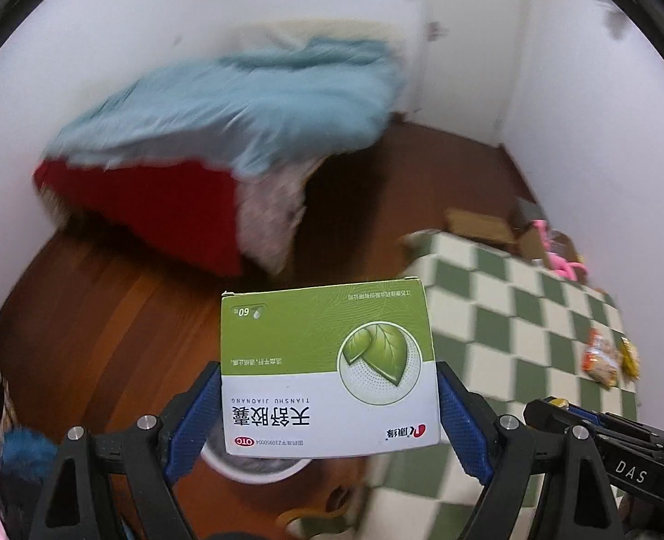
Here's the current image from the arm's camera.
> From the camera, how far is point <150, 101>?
95.6 cm
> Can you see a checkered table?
Yep
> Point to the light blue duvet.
<234, 109>
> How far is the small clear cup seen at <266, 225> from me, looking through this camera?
Small clear cup not found
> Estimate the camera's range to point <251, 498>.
53.3 cm
